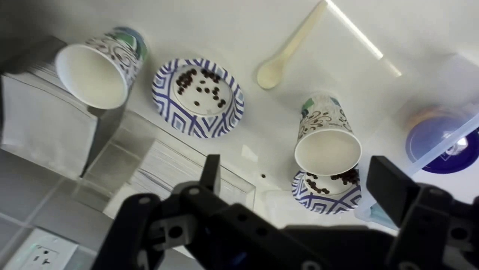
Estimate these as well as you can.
The cup seen at (98,65) is approximately 11.5 centimeters in width.
